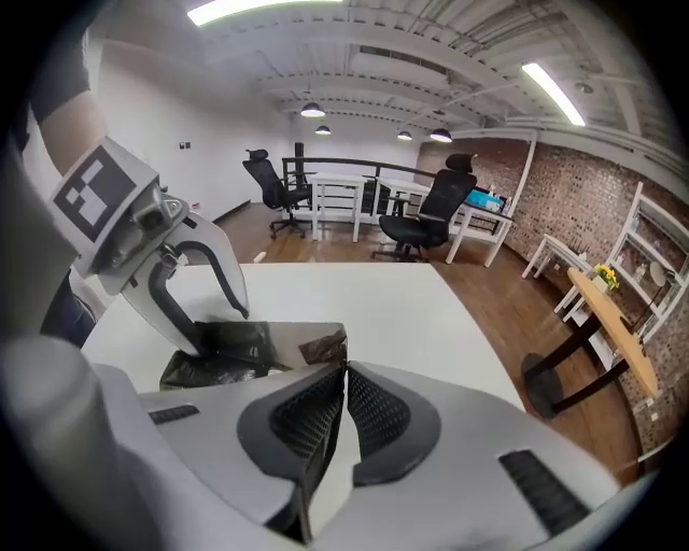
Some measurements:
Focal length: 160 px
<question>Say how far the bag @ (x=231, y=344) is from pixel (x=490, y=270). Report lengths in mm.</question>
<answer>2725 millimetres.</answer>
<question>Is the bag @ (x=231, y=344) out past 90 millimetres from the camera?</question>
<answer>Yes.</answer>
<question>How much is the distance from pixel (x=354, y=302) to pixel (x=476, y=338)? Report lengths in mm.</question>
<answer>167 millimetres.</answer>
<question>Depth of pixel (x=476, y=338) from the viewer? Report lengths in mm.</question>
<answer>169 millimetres.</answer>
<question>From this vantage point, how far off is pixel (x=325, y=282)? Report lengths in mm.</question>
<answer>229 millimetres.</answer>
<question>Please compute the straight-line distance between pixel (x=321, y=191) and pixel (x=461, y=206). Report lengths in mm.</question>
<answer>1907 millimetres.</answer>
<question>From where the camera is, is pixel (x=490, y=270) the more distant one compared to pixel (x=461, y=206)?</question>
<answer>Yes.</answer>
